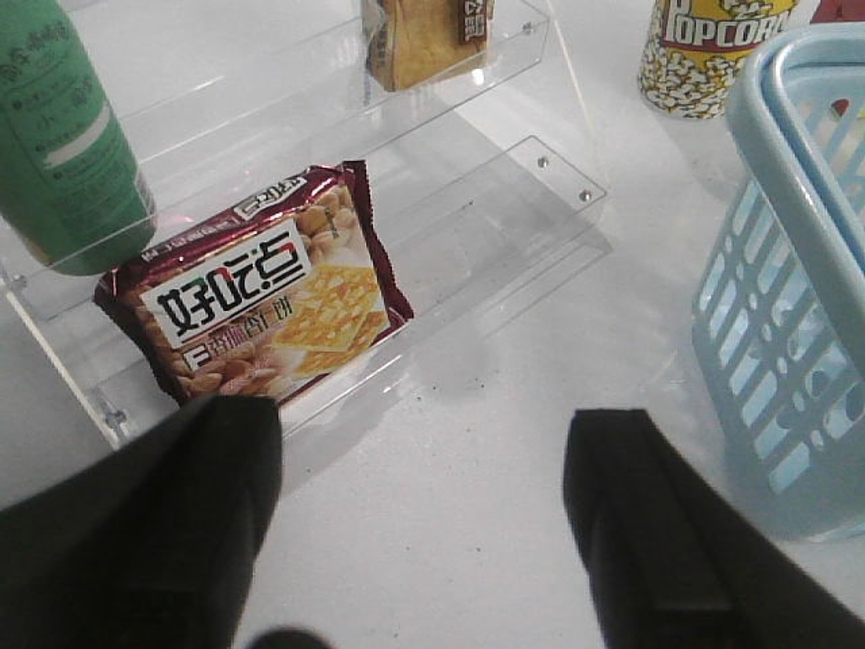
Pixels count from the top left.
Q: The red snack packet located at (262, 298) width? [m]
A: 0.137 meters
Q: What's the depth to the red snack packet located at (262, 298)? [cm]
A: 34.1 centimeters
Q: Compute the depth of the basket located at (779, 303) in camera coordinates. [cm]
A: 31.9 centimeters
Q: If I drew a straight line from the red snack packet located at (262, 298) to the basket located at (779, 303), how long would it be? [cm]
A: 25.4 centimeters
